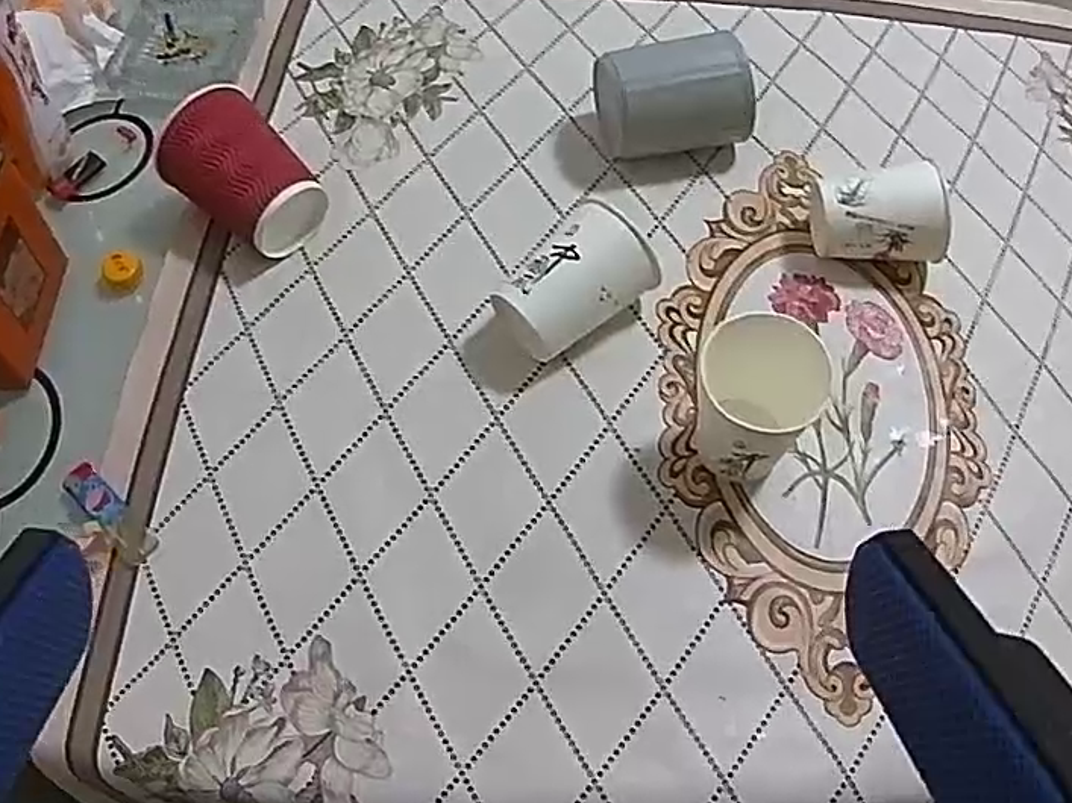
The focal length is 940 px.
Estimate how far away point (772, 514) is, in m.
0.517
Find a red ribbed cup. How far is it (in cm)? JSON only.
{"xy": [223, 158], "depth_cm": 62.4}
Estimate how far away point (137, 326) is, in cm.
63.3
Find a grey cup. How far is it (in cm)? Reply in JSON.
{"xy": [669, 96], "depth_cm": 63.8}
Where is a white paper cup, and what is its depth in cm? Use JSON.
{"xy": [593, 267], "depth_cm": 56.2}
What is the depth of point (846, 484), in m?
0.524
